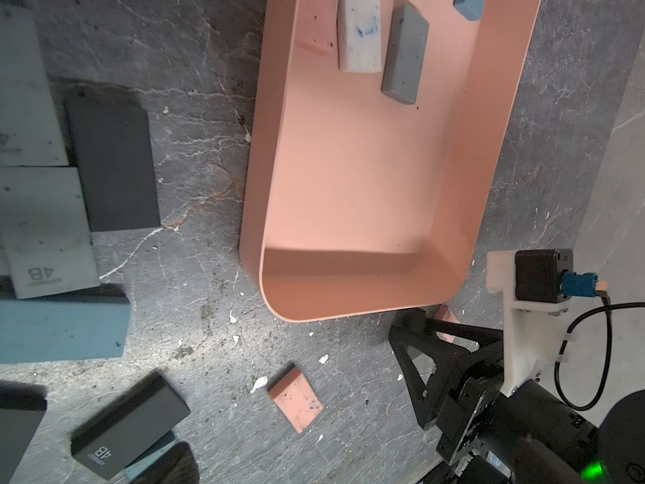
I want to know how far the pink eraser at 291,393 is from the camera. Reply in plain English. Looking through the camera, the pink eraser at 291,393 is about 0.222 m away.
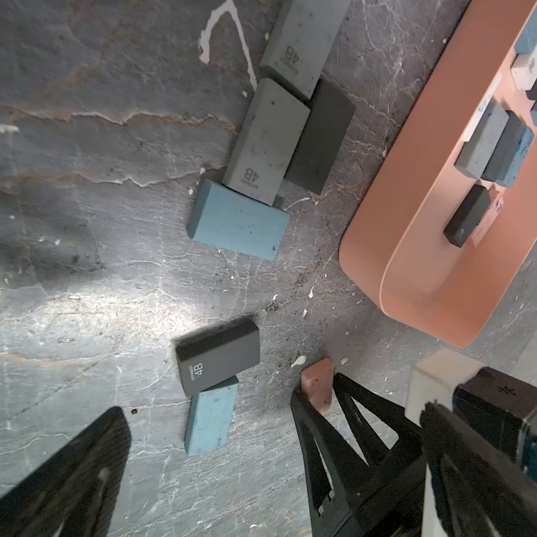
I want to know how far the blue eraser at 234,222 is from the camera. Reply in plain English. Looking through the camera, the blue eraser at 234,222 is about 0.134 m away.
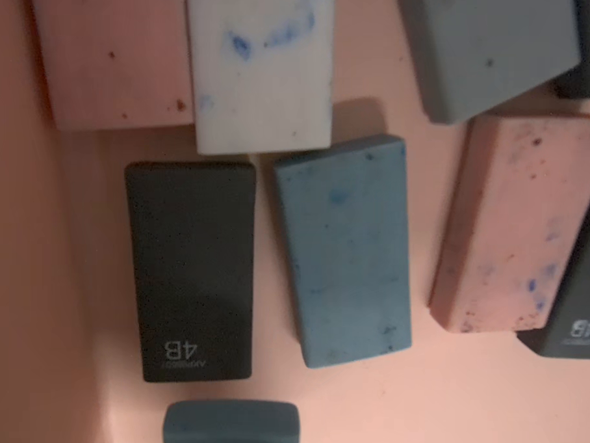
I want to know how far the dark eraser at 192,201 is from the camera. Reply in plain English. Looking through the camera, the dark eraser at 192,201 is about 0.083 m away.
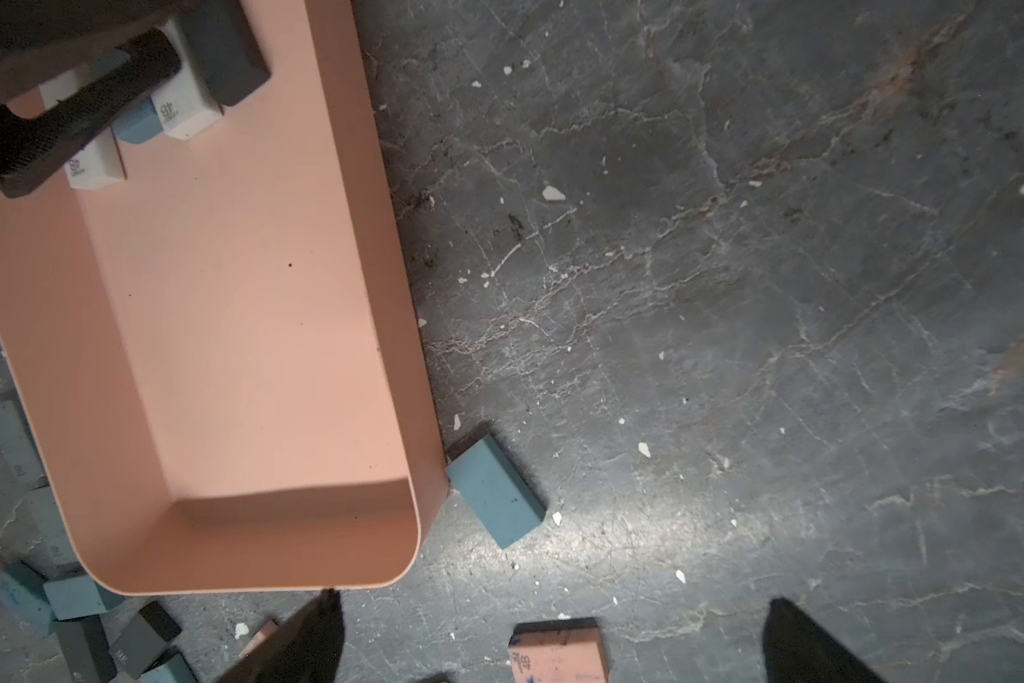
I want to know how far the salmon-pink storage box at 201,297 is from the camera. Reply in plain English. Looking through the camera, the salmon-pink storage box at 201,297 is about 0.213 m away.
